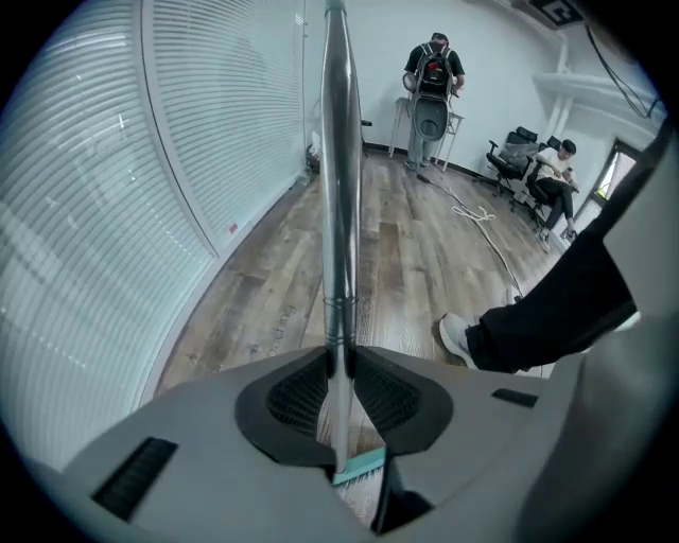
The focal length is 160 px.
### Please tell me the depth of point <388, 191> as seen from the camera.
about 0.960 m

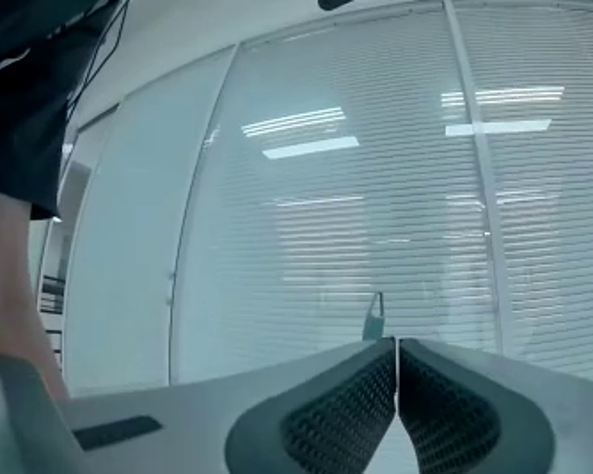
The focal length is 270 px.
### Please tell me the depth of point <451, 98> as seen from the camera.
about 0.631 m

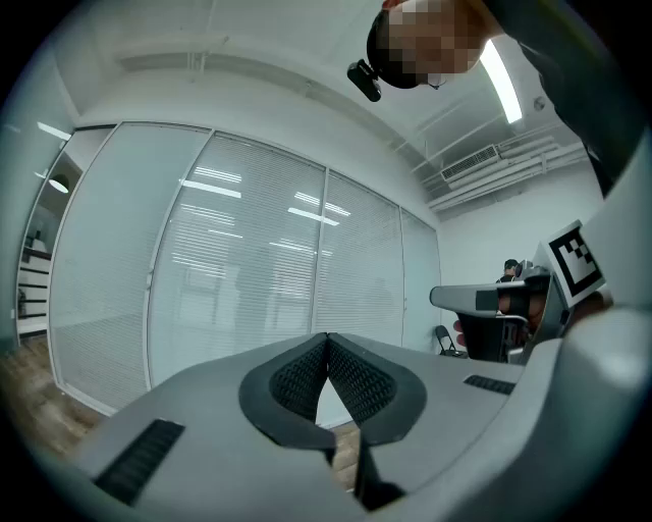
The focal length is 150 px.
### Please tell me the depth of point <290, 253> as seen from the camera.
about 0.977 m

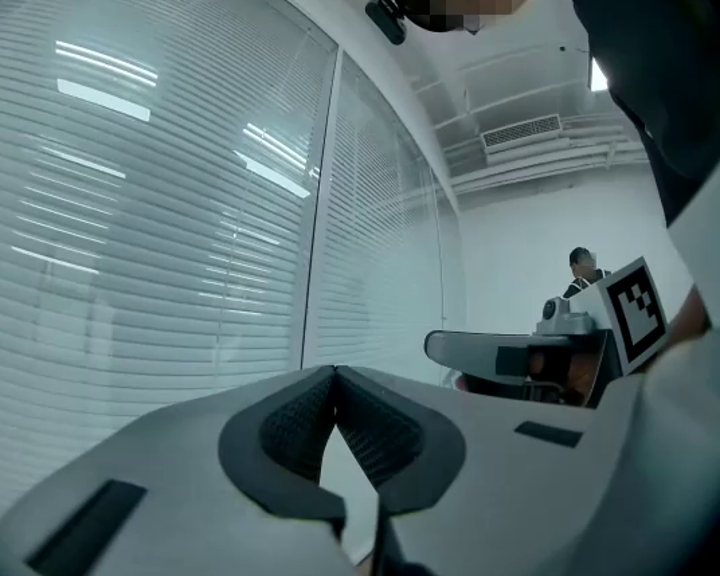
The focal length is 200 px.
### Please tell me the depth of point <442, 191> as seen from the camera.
about 1.593 m

